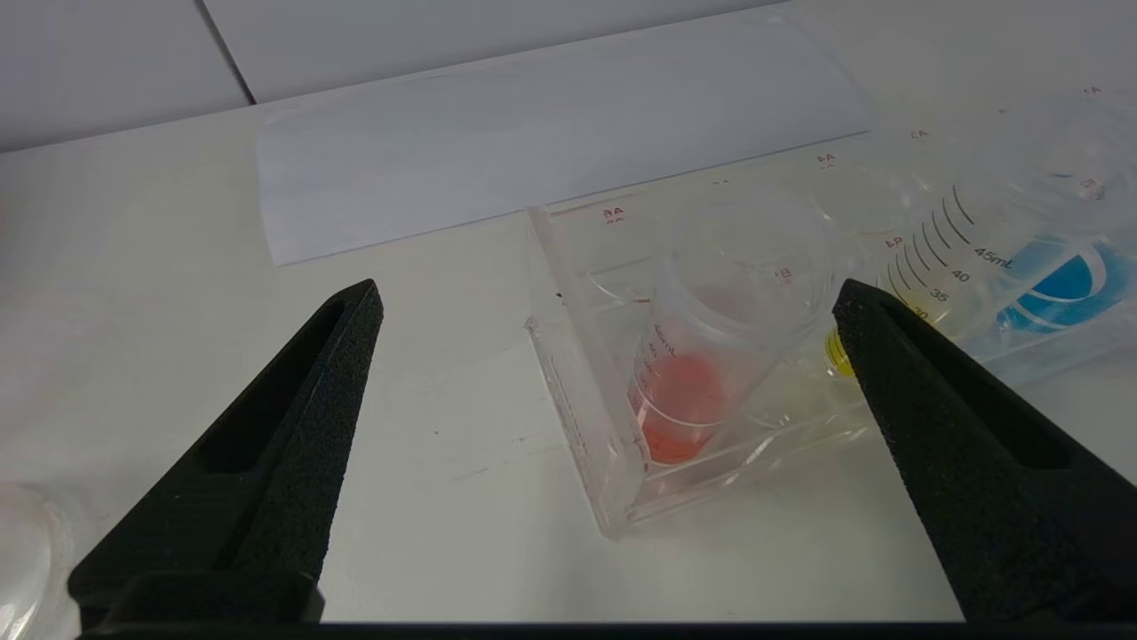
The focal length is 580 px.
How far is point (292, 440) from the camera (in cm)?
7.9
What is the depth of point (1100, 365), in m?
0.23
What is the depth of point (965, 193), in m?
0.12
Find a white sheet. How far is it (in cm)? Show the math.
Location: (532, 151)
Endpoints: (259, 189), (830, 60)
Size in the image = sqrt((830 - 259)^2 + (189 - 60)^2) = 585 px
Actual size ≈ 30.8 cm
Depth = focal length * actual size / size in the image = 580 * 30.8 / 585 = 30.5 cm
